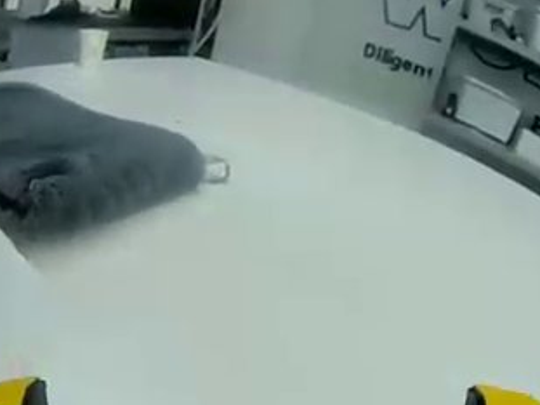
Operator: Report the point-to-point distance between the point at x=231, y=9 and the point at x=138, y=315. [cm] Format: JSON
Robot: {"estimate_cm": 281.7}
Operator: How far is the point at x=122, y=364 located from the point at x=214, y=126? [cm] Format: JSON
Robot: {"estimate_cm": 39.9}
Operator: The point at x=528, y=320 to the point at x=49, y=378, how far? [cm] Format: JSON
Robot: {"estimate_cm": 37.3}
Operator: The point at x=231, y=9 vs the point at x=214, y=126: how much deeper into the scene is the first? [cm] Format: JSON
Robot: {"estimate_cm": 202.6}
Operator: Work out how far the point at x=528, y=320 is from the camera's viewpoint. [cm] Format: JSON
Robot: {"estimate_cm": 27.0}
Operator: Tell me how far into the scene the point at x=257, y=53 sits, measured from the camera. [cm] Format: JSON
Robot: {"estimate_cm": 261.4}
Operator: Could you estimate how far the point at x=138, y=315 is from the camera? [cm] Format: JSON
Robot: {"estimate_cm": 18.4}
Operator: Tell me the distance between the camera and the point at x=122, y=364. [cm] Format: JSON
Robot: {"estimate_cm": 15.3}
